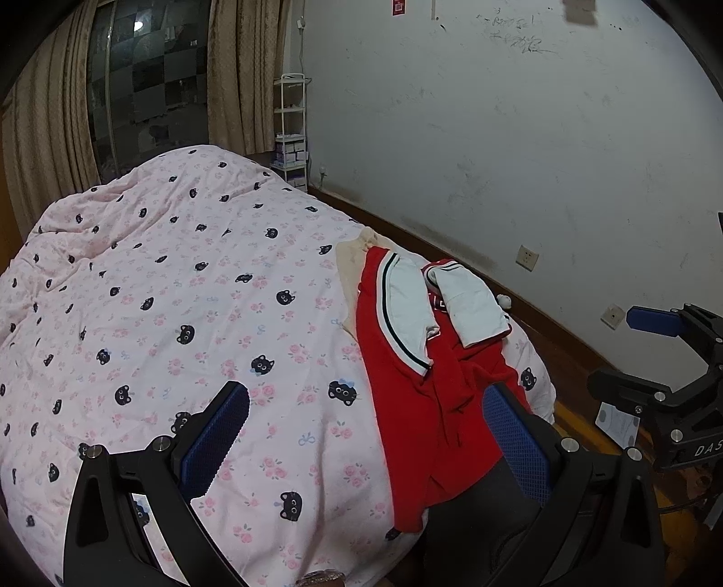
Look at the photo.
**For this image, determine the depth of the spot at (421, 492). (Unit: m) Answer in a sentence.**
It's roughly 0.224 m from the lens.

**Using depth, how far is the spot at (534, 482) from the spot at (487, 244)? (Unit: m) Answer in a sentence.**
It's about 1.173 m.

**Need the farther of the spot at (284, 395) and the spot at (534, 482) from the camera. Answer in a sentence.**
The spot at (284, 395) is the more distant one.

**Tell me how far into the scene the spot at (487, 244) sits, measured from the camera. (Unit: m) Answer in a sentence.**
I'd estimate 1.083 m.

